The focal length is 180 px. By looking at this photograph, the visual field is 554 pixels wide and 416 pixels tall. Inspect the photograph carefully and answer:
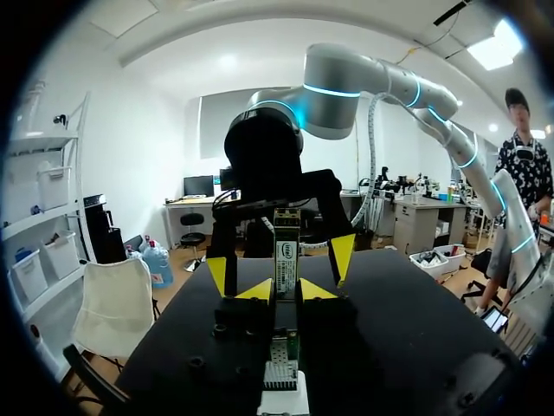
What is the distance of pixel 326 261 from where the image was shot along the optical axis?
54.6 centimetres

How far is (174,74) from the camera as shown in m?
1.869

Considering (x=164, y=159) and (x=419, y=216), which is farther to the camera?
(x=164, y=159)

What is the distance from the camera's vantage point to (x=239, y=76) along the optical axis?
7.477 feet

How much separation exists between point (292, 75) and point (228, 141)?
10.010 ft

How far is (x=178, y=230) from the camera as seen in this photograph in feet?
8.522

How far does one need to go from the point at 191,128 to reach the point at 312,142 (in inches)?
84.72

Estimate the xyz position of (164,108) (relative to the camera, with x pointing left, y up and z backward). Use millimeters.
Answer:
(1874, 1594, -2017)

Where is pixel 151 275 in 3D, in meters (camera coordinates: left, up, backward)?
(1.343, -0.637, -1.393)

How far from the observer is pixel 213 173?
9.426ft

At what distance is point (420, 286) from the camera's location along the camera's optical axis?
0.343m

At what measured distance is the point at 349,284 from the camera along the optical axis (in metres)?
0.412

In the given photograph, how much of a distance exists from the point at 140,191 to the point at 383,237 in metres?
3.442

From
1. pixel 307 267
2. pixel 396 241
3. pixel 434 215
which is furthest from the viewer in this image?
pixel 396 241

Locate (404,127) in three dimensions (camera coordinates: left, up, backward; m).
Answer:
(-2.174, 1.529, -2.533)

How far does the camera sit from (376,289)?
0.377 metres

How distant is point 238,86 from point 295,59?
1076 millimetres

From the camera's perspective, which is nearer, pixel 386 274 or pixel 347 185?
pixel 386 274

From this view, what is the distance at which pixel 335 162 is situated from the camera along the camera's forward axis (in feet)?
9.210

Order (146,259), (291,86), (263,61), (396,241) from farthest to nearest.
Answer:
1. (291,86)
2. (263,61)
3. (396,241)
4. (146,259)

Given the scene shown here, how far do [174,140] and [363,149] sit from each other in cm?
319.3

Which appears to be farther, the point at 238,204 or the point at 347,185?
the point at 347,185

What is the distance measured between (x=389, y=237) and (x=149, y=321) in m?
2.866
